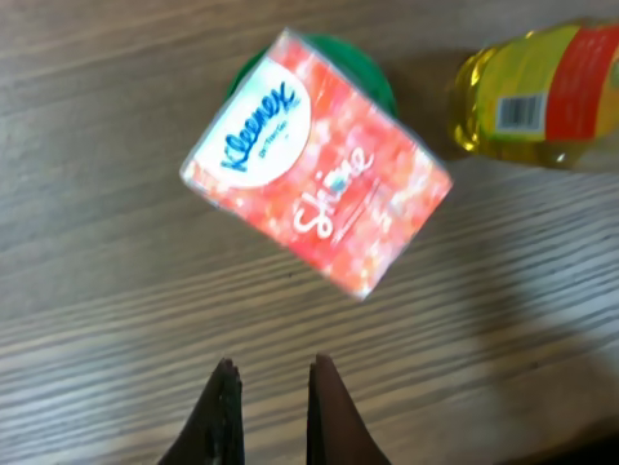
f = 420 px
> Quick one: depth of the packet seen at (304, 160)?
about 12.7 centimetres
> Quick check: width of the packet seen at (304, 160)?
about 7.2 centimetres
